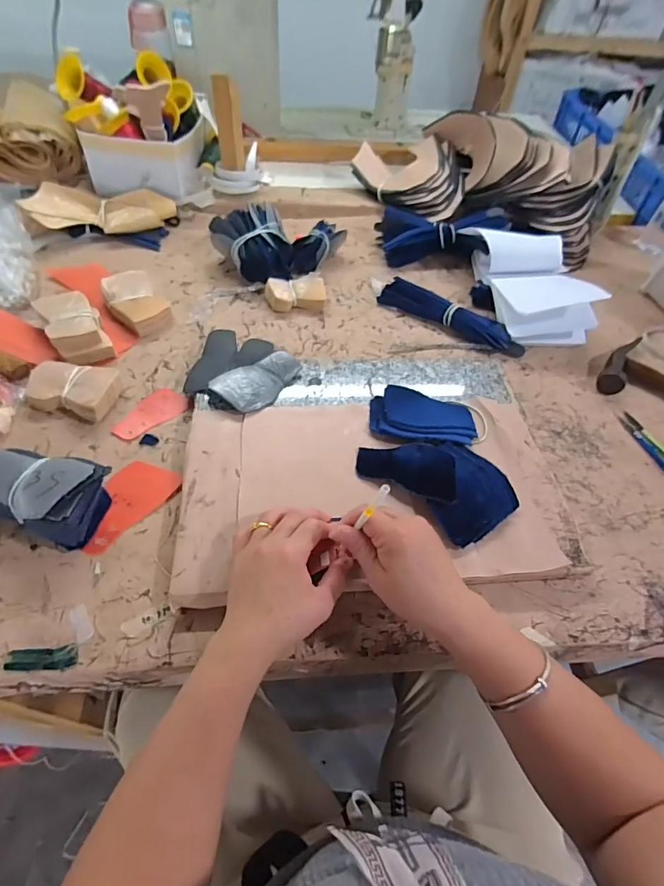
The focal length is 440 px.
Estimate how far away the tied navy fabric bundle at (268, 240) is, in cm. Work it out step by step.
Opposite edges: (210, 237), (346, 237)
Physical span ≈ 21.7 cm
Span in the image = 346 - 210 = 136 px
Depth = focal length · physical span / span in the image = 440 · 21.7 / 136 = 70.2 cm
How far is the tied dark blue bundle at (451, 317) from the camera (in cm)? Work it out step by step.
Opposite edges: (381, 288), (524, 350)
Physical span ≈ 23.4 cm
Span in the image = √((524 - 381)² + (350 - 288)²) = 156 px
Depth = focal length · physical span / span in the image = 440 · 23.4 / 156 = 66.0 cm
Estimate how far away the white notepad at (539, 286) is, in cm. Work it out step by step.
Opposite edges: (478, 228), (581, 345)
Physical span ≈ 24.4 cm
Span in the image = √((581 - 478)² + (345 - 228)²) = 156 px
Depth = focal length · physical span / span in the image = 440 · 24.4 / 156 = 68.8 cm
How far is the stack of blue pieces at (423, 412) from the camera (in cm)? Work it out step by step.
Opposite edges: (369, 408), (474, 423)
Physical span ≈ 12.7 cm
Span in the image = √((474 - 369)² + (423 - 408)²) = 106 px
Depth = focal length · physical span / span in the image = 440 · 12.7 / 106 = 52.7 cm
